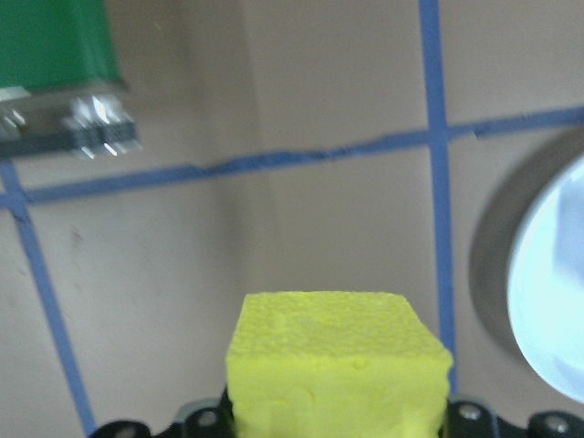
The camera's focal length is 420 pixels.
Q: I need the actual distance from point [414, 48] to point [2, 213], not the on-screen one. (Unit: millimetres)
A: 254 millimetres.
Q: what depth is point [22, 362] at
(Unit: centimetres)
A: 27.4 centimetres.
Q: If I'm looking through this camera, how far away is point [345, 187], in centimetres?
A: 24.4 centimetres.
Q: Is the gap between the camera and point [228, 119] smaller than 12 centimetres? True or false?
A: False.
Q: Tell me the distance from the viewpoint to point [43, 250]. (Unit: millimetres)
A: 254 millimetres.
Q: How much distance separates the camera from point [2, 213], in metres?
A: 0.248 metres.
